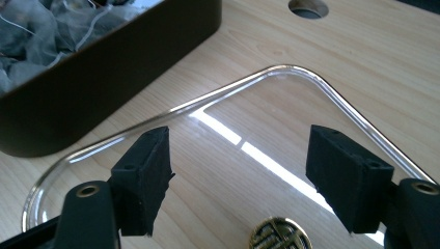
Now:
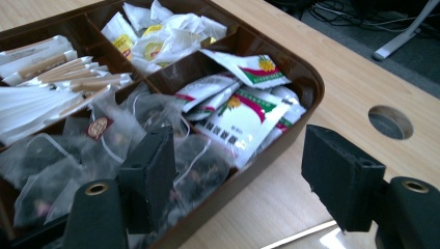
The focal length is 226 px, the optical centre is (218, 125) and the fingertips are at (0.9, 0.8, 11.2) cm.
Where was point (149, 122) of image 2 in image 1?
[54, 5]
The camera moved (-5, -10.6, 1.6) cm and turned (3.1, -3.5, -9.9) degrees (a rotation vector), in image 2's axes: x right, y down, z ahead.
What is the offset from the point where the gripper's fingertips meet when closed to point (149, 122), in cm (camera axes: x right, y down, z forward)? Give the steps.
In image 1: (54, 5)
Lens distortion: small
With the camera's turn undone = (54, 5) rotated by (-3.1, 3.5, 9.9) degrees = (99, 1)
Disparity in y = 1 − 122 = -121 px
Pixels from centre = 1 − 125 = -124 px
Depth = (focal length × move down − pixels from centre × move ahead) / disparity = (226 × (-10.6) − (-124) × 1.6) / (-121) = (-2395.6 − (-198.4)) / (-121) = -2197.2 / (-121) = 18.2 cm
Right of the camera = (x − centre x) × depth / focal length = (149 − 218) × 18.2 / 226 = -5.6 cm
Down from the camera = (y − centre y) × depth / focal length = (122 − 125) × 18.2 / 226 = -0.2 cm
Offset = (right, down, depth) − fingertips = (-5.6, -0.2, 18.2) − (0.9, 0.8, 11.2) = (-6.5, -1.0, 7.0) cm
Between the fingers? no
